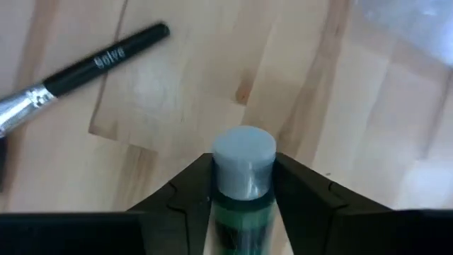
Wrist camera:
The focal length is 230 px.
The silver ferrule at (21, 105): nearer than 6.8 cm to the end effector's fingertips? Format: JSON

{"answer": false}

